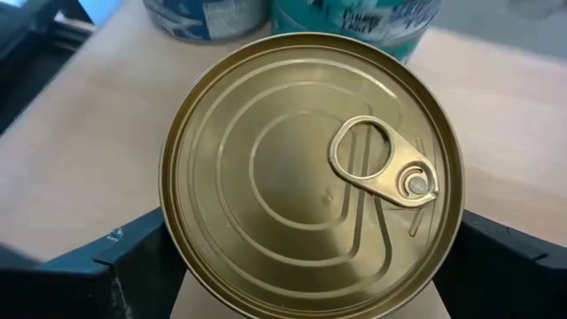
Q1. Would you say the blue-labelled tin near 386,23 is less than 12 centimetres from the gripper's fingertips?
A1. Yep

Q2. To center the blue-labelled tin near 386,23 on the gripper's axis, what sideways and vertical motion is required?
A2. Right by 3.0 centimetres and up by 6.6 centimetres

